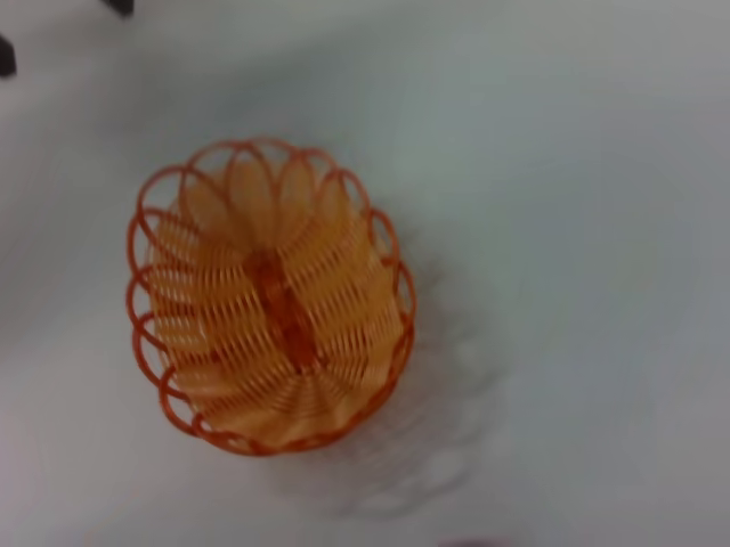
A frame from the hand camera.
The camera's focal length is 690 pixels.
Give the depth of the basket at (272, 331) relative to the camera. Answer in cm.
It's roughly 34.9 centimetres from the lens.
The basket at (272, 331) from pixel (598, 530), distance in cm?
Roughly 17.4 centimetres.
i need the depth for pixel (598, 530)
Answer in cm.
Maybe 28.2 centimetres.
How far does the camera sit from pixel (464, 237) in cm?
Depth: 36.3 centimetres.
